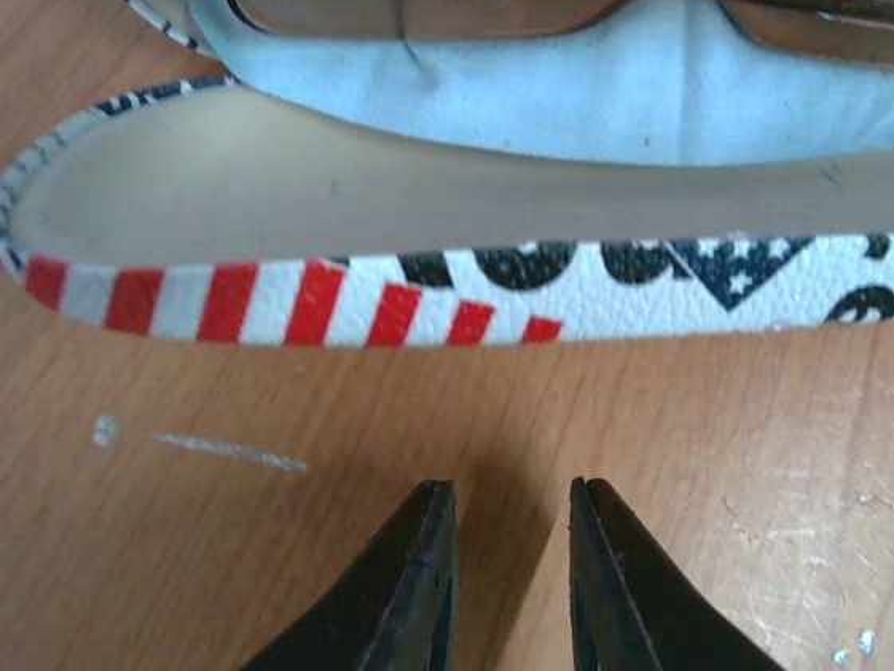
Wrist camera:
Should the TCP slide left or right to align with the light blue cloth located at (670,91)? Answer in a sentence.
To grasp the light blue cloth located at (670,91), the jaws have to slide right.
Given the gripper's current pointing direction, how far ahead of the fingertips is the light blue cloth located at (670,91), in metres? Answer in a sentence.
In the pointing direction, the distance still to close between the jaws and the light blue cloth located at (670,91) is 0.036m.
